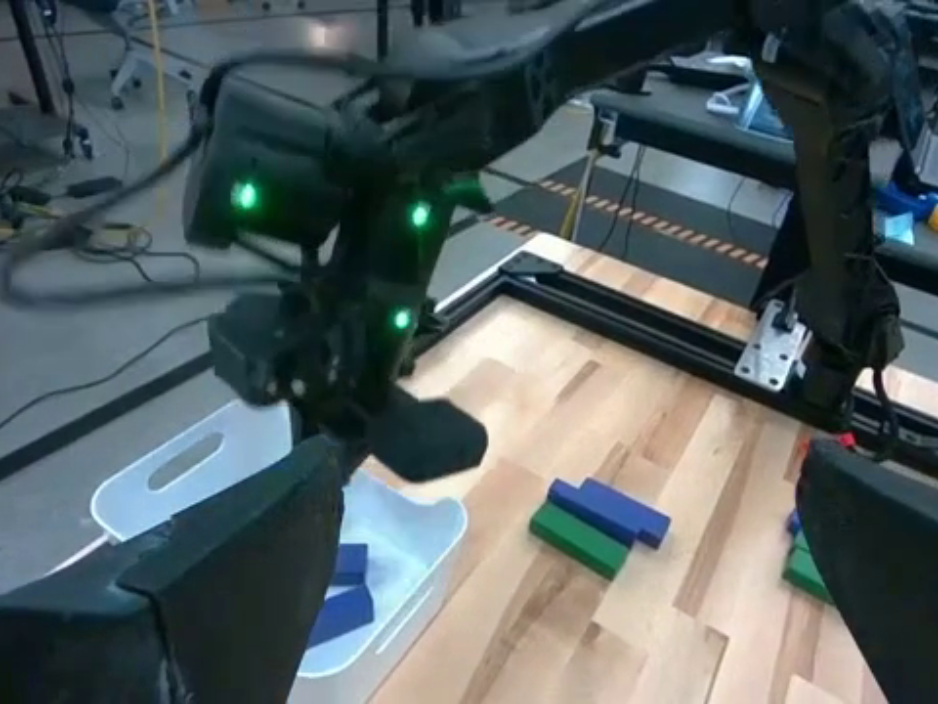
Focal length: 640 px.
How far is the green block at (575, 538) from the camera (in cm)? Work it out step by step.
Physical size ≈ 7.3 cm
Opposite edges: (536, 515), (622, 566)
Size in pixels = √((622 - 536)² + (566 - 515)²) = 100 px
Distance from the camera = focal length · physical size / size in pixels = 640 · 7.3 / 100 = 46.7 cm
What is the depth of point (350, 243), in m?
0.325
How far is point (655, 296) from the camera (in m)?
0.790
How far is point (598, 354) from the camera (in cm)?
68.7
